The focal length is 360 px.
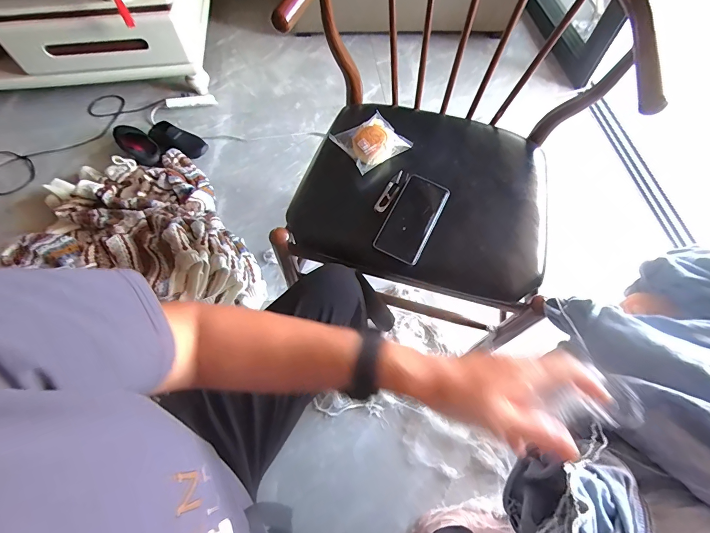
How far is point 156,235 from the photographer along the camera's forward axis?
876 mm

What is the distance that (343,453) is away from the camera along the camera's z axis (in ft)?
2.673

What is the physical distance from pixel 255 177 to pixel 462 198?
0.777 meters

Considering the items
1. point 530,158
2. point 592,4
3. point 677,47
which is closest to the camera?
point 530,158

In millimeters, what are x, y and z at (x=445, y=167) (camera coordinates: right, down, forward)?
(164, -180, 650)

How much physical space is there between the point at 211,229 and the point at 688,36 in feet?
5.114

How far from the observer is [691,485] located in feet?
0.996

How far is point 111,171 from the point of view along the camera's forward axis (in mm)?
1044

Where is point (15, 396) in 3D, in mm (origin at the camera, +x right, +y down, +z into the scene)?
(-161, 62, 171)

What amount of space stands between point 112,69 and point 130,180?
0.369m

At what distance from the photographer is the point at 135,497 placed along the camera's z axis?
207 mm

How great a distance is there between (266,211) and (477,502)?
35.58 inches

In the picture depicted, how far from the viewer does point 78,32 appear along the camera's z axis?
1.021 meters

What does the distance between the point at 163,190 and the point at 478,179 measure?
866 mm

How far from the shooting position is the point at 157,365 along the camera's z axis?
251 millimetres

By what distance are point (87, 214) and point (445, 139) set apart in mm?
940

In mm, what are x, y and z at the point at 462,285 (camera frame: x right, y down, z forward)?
(173, 30, 578)

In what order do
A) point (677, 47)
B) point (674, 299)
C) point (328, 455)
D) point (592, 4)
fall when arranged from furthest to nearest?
1. point (592, 4)
2. point (677, 47)
3. point (328, 455)
4. point (674, 299)

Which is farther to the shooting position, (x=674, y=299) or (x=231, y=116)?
(x=231, y=116)

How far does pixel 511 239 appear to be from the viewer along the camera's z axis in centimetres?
58.9

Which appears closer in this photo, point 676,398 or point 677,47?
point 676,398

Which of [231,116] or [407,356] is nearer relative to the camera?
[407,356]

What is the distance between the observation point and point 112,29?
3.222 ft
